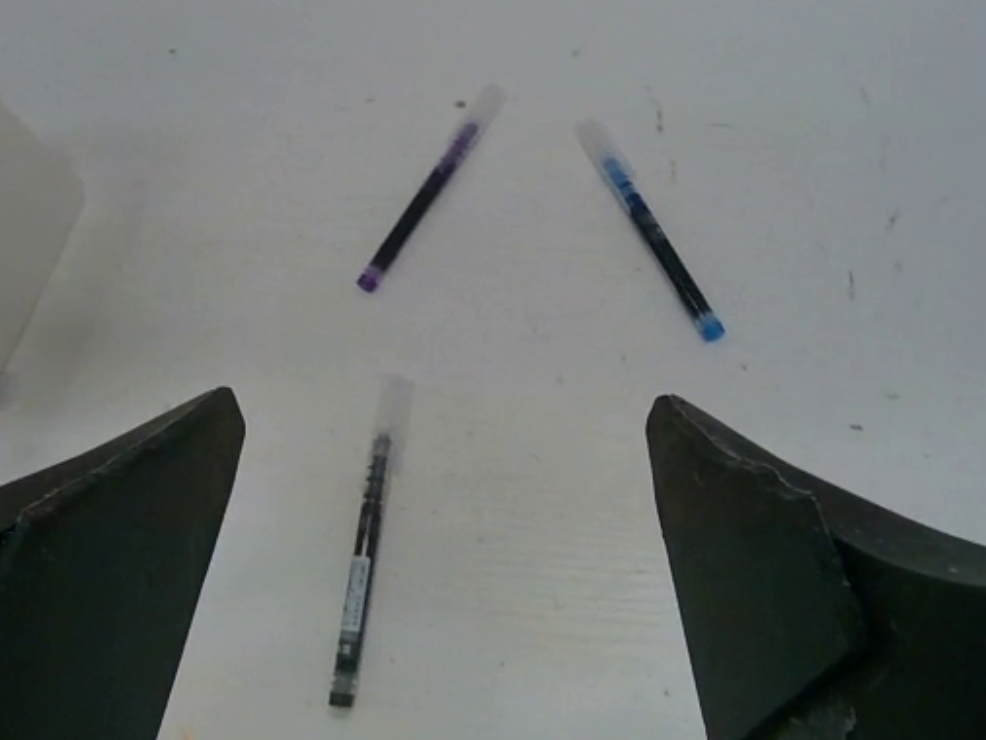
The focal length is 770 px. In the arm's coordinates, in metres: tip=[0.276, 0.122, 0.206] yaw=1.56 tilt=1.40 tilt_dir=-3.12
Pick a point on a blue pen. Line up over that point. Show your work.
Blue pen: at (593, 137)
Spot straight below the gripper: (539, 589)
Error right in the picture ≈ 0.036 m
Error up in the picture ≈ 0.232 m
Picture right, in the arm's axes = (cos(yaw), sin(yaw)) = (cos(1.56), sin(1.56)) = (0.011, 1.000)
Picture up, in the arm's axes = (-sin(yaw), cos(yaw)) = (-1.000, 0.011)
Move = error right * picture right + error up * picture up = 0.036 * (0.011, 1.000) + 0.232 * (-1.000, 0.011) = (-0.232, 0.039) m
Goal = tip + move = (0.276, 0.122) + (-0.232, 0.039) = (0.044, 0.161) m
Length of the move = sqrt((-0.232)^2 + 0.039^2) = 0.235 m
Lined up before the move (within 0.02 m)? 0.235 >= 0.02, so no
